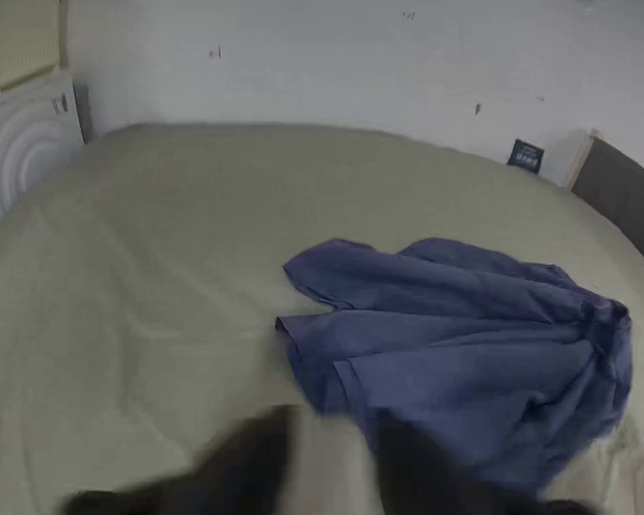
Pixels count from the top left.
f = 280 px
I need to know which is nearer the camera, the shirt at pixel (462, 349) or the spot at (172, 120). the shirt at pixel (462, 349)
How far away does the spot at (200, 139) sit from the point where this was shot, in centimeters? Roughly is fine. 71cm
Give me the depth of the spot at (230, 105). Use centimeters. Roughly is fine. 91cm
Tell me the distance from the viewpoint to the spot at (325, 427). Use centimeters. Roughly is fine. 17cm
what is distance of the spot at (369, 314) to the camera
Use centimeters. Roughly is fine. 24cm
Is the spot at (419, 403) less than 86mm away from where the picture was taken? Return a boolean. false
